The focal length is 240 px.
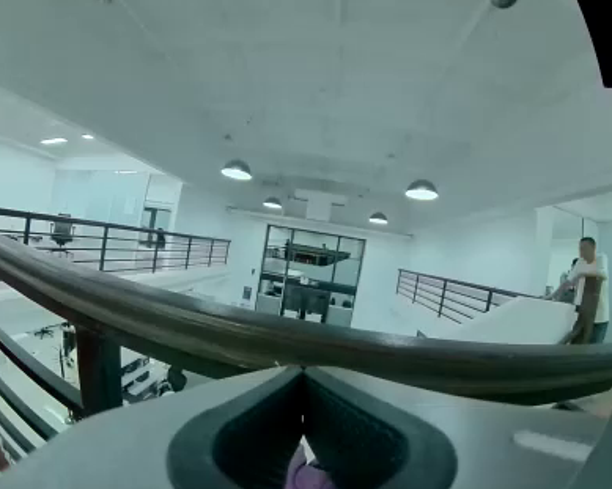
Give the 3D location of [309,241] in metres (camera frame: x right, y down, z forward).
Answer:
(0.107, -0.108, 7.862)

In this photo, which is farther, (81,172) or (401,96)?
(81,172)

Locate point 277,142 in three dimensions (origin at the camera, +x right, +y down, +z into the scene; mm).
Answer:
(-592, -2187, 4825)

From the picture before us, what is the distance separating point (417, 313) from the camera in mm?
5414

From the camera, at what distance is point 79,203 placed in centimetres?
482.3

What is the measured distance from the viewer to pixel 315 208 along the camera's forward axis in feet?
19.421

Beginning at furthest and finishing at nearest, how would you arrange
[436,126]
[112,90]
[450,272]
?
[450,272] > [436,126] > [112,90]

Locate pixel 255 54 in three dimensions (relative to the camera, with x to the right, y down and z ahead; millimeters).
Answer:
(-644, -2531, 2631)

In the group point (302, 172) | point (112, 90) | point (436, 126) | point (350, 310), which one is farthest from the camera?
point (350, 310)

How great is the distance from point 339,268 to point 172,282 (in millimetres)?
5096

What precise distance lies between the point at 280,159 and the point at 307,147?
95.0cm

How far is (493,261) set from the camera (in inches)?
131.35

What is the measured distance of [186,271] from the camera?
5.162m

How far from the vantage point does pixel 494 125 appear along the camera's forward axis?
114.19 inches

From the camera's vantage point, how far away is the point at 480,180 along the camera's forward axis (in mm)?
3513

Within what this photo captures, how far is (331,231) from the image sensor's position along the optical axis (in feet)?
25.022

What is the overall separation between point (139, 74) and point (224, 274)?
556.4cm

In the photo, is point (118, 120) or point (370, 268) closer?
point (118, 120)

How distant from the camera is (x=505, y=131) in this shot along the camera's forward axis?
2794 mm

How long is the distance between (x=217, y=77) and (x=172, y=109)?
1045 mm

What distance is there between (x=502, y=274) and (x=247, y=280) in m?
6.806

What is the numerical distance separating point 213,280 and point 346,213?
4661mm
